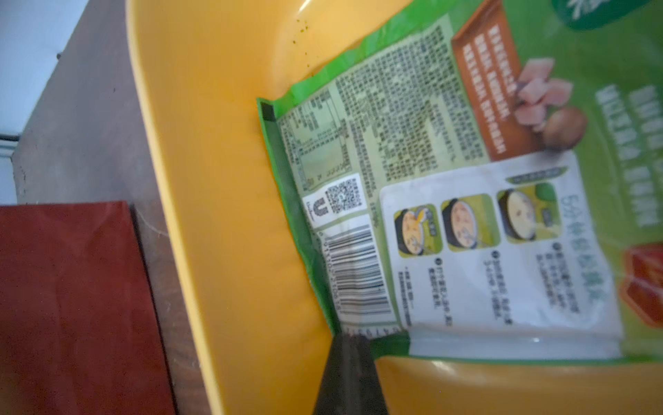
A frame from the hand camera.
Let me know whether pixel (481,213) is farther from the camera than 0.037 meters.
yes
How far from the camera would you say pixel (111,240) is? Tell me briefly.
Looking through the camera, pixel (111,240) is about 0.208 meters away.
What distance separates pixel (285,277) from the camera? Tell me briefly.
Judging by eye, pixel (285,277) is 0.106 meters from the camera.
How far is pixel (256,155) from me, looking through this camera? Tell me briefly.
Pixel (256,155) appears at a camera distance of 0.110 meters.
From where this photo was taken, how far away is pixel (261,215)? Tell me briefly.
The range from the camera to pixel (261,215) is 0.105 meters.
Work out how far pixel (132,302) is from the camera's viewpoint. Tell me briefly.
Pixel (132,302) is at a depth of 0.205 meters.
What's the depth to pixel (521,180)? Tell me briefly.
The depth of pixel (521,180) is 0.075 meters.
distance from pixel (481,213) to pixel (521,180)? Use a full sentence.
Pixel (521,180) lies at a distance from pixel (481,213) of about 0.015 meters.
